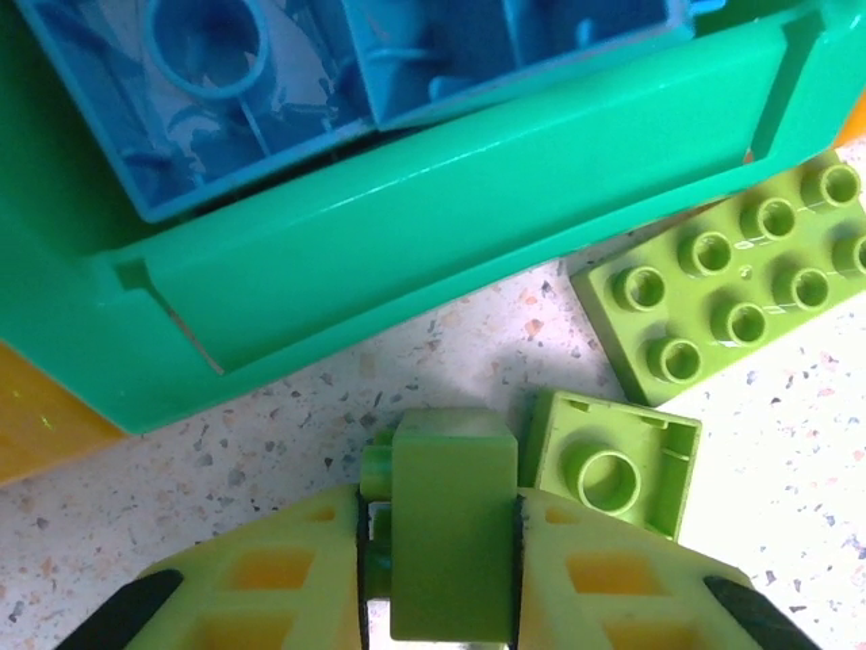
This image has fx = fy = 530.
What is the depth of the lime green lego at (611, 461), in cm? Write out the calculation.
True size ≈ 3.3 cm
Endpoints: (526, 440), (689, 481)
Size in the image = √((689 − 526)² + (481 − 440)²) = 168 px
Distance from the camera = focal length × true size / size in the image = 530 × 3.3 / 168 = 10.4 cm
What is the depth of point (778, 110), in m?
0.08
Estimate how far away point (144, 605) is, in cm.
5.6
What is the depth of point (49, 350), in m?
0.06
